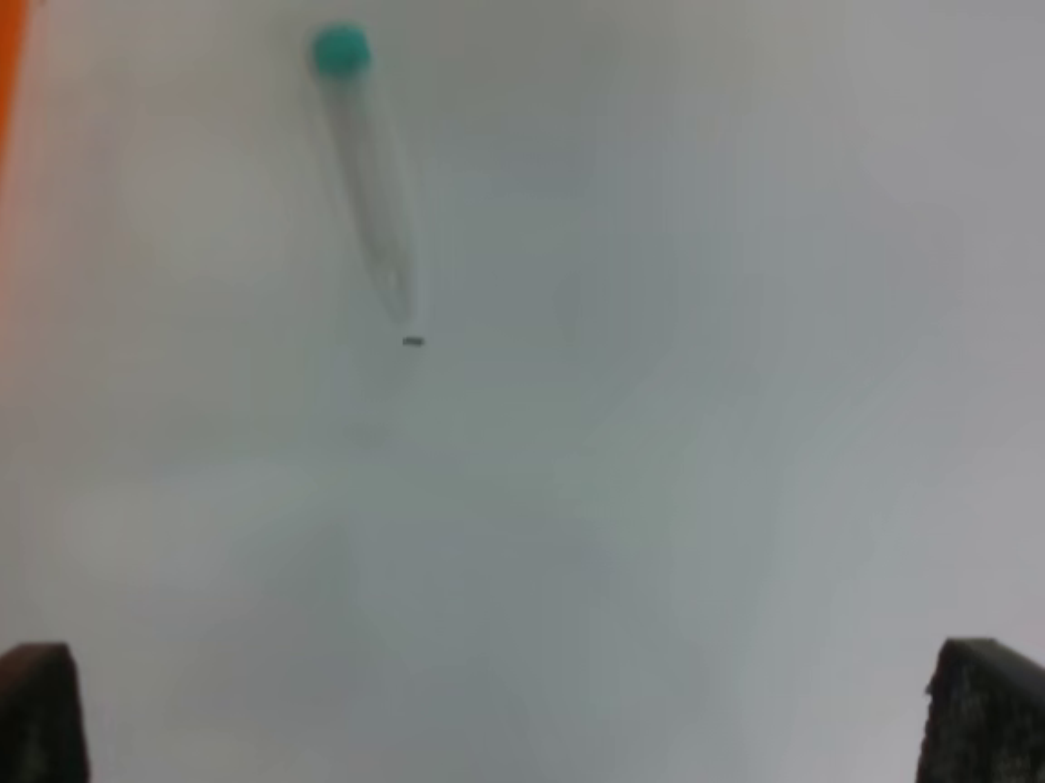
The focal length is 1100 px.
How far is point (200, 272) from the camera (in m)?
0.41
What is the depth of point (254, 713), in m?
0.37
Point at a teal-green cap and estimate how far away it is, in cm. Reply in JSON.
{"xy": [341, 53], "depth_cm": 43.7}
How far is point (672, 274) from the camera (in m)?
0.41
